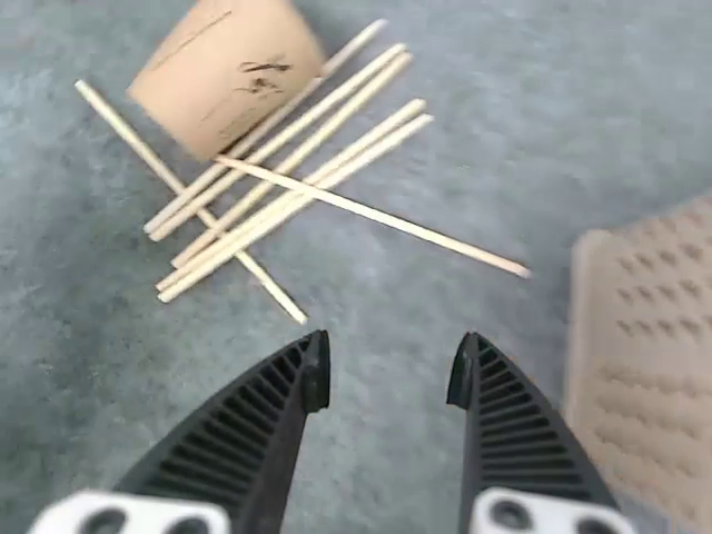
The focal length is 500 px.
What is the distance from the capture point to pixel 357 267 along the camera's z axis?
0.976 ft

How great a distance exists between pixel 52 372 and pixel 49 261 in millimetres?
61

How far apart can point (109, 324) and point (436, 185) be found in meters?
0.21

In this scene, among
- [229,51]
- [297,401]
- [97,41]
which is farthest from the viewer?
[97,41]

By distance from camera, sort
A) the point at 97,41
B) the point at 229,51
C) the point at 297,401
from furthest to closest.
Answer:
the point at 97,41, the point at 229,51, the point at 297,401

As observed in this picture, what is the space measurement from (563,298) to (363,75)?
0.18 meters

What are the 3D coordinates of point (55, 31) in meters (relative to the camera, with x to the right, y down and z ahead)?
(-0.189, -0.143, 0.303)

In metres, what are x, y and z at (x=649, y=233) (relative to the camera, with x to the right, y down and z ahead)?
(0.140, -0.017, 0.250)

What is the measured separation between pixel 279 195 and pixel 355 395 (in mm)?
126

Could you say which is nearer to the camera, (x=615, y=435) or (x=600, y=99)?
(x=615, y=435)

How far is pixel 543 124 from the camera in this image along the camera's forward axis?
1.051ft

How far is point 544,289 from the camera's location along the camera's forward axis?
0.30m

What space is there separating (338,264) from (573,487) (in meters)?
0.22

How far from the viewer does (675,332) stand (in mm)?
222

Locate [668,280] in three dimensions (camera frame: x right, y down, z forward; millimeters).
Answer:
(138, 6, 230)

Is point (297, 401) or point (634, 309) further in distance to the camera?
point (634, 309)

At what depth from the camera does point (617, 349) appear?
26.6cm

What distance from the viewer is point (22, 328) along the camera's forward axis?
0.28m

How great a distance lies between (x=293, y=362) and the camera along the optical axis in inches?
4.92

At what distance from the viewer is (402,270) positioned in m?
0.30

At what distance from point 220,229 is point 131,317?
70 mm

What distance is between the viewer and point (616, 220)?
315mm

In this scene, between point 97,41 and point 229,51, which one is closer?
point 229,51
